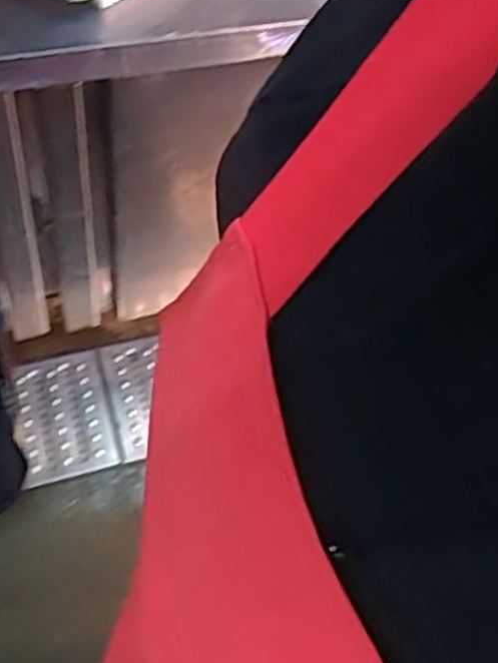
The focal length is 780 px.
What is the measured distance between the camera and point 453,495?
22.0 cm

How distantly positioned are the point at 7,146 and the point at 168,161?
22.1 cm

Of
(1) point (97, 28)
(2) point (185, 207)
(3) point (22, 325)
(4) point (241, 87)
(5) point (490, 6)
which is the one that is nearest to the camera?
(5) point (490, 6)

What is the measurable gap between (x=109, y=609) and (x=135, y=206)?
0.634 metres

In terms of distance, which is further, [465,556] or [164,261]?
[164,261]

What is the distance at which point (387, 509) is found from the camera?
0.236 m

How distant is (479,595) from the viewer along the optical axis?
216 millimetres

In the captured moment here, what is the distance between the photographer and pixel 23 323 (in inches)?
52.18

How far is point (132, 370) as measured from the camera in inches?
59.46

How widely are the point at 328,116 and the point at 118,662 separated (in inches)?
27.08

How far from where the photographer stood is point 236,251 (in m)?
0.304

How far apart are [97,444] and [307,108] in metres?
1.221

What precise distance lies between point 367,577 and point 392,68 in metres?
0.159

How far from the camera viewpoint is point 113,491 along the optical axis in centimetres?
139.0

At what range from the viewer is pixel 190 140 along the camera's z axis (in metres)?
1.060

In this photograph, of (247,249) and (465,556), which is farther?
(247,249)

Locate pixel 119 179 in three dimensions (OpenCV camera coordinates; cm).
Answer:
(-18.3, -21.4, 107.9)

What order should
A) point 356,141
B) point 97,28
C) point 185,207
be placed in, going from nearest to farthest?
point 356,141, point 97,28, point 185,207

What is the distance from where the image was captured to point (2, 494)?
134.6 cm

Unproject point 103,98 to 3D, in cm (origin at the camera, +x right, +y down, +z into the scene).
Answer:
(-17.5, -28.0, 91.0)

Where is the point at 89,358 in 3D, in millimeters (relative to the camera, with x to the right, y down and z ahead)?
(-307, 49, 1508)

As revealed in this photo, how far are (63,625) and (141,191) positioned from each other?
67.6 centimetres

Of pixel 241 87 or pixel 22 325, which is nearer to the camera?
pixel 241 87
